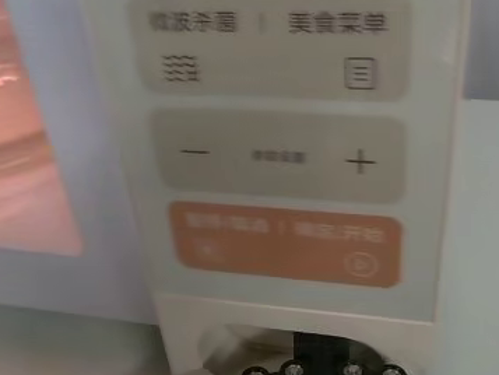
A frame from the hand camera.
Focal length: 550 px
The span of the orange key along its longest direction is 6 cm.
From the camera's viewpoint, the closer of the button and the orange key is the orange key.
